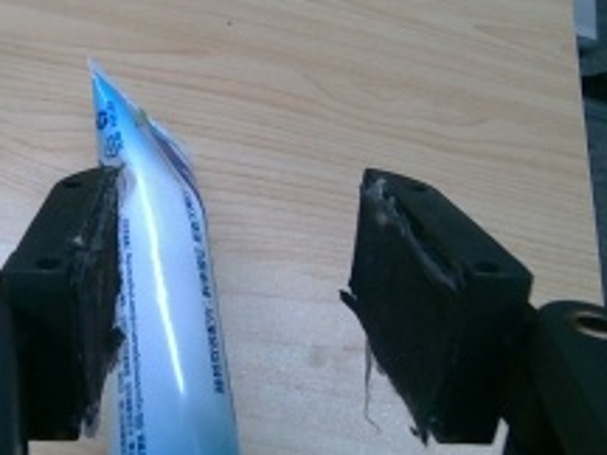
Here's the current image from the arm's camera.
shallower of the point at <515, 223> and the toothpaste tube located at <167, 324> - the toothpaste tube located at <167, 324>
the point at <181, 338> depth (from camera) - 144 mm
real distance the toothpaste tube located at <167, 324> to the point at <40, 49> - 164 mm
depth to the point at <507, 374> - 80 mm
Euclidean distance the point at <299, 124> to the point at <181, 338> - 128 mm
farther from lens, the point at <293, 82> or the point at <119, 363> - the point at <293, 82>
